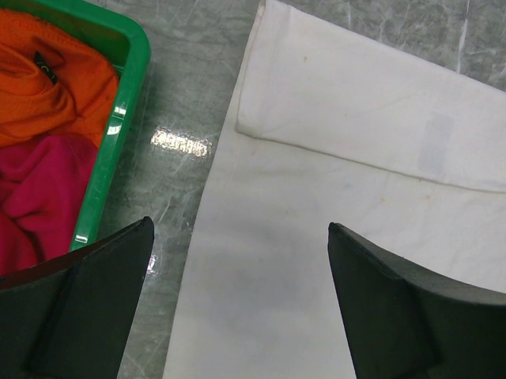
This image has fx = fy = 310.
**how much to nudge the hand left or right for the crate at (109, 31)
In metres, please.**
Probably 0.087 metres left.

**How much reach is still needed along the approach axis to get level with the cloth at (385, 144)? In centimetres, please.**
That'd be 14.2 centimetres.

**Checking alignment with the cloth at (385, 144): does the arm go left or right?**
Right for the cloth at (385, 144).

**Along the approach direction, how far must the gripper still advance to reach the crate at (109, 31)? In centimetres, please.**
Roughly 12.1 centimetres.

